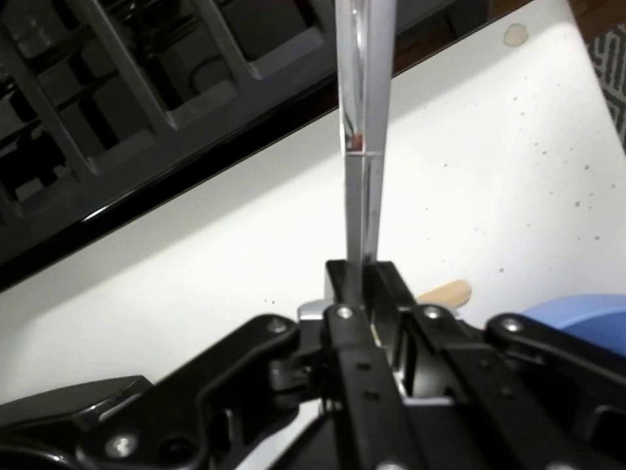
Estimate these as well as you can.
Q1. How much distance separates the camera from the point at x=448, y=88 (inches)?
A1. ~11.2 in

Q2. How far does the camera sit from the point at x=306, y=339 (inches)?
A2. ~4.9 in

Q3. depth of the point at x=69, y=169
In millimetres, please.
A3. ~267 mm

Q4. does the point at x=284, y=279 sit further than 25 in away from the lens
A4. no

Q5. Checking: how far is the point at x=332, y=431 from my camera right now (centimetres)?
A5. ~8.8 cm

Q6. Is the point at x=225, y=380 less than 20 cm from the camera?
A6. yes

